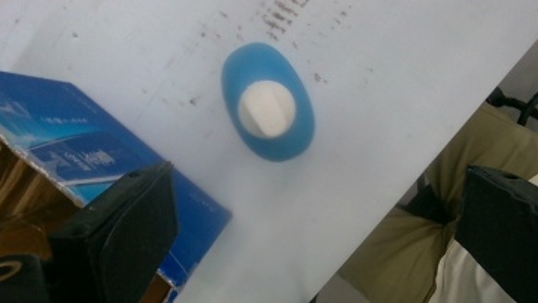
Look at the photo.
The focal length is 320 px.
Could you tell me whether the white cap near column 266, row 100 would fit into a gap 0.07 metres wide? yes
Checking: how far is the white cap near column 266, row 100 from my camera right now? 0.177 metres
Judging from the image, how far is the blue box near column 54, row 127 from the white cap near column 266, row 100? 0.203 metres
